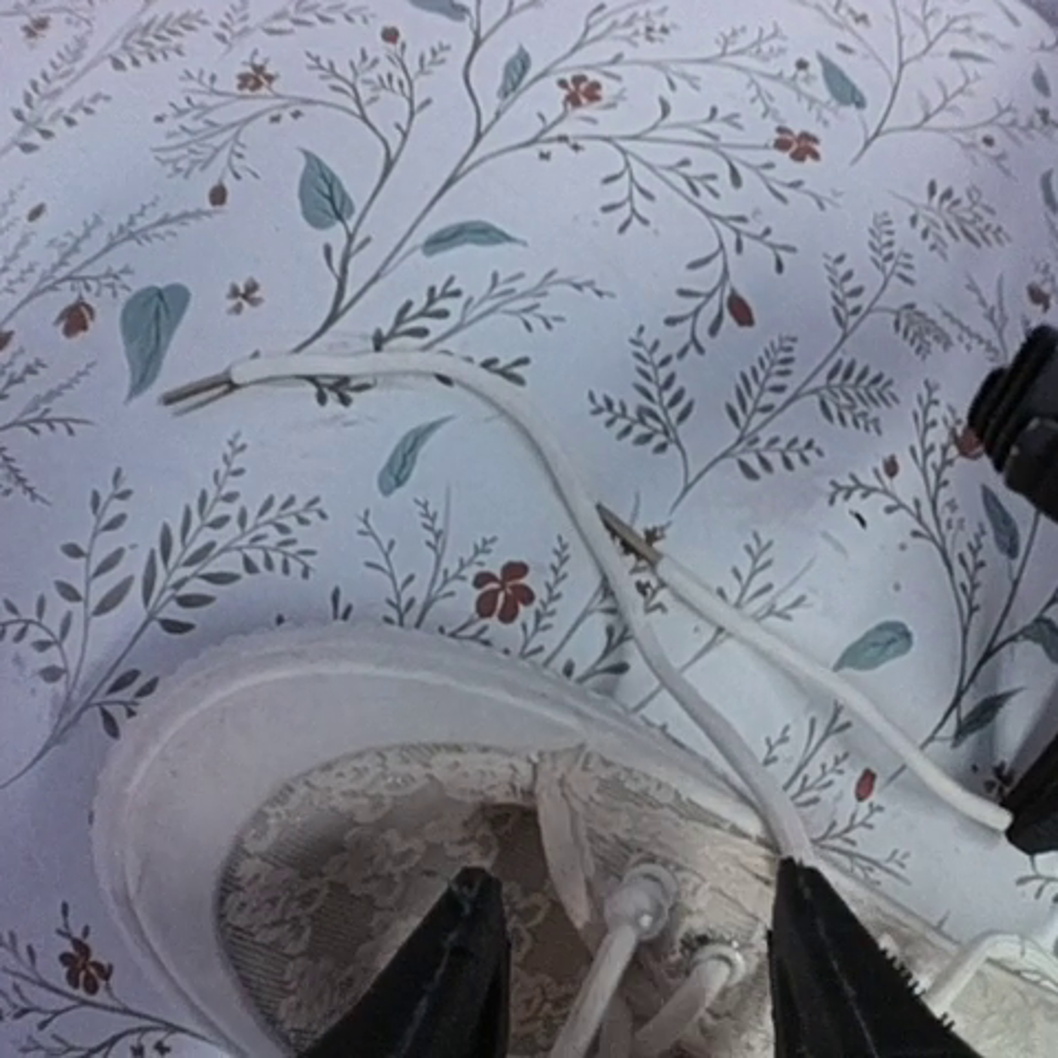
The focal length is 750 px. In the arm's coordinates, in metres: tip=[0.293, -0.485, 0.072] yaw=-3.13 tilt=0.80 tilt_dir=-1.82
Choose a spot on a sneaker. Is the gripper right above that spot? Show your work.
Sneaker: at (307, 783)
Where the gripper would land: (619, 886)
Error right in the picture ~ -0.047 m
Error up in the picture ~ 0.015 m
Picture right, in the arm's axes = (cos(yaw), sin(yaw)) = (cos(-3.13), sin(-3.13)) = (-1.000, -0.012)
Picture up, in the arm's axes = (-sin(yaw), cos(yaw)) = (0.012, -1.000)
Move = error right * picture right + error up * picture up = -0.047 * (-1.000, -0.012) + 0.015 * (0.012, -1.000) = (0.047, -0.014) m
Target = tip + move = (0.293, -0.485) + (0.047, -0.014) = (0.340, -0.499) m
Length of the move = sqrt(0.047**2 + (-0.014)**2) = 0.049 m
Lined up (within 0.02 m)? 0.049 >= 0.02, so no
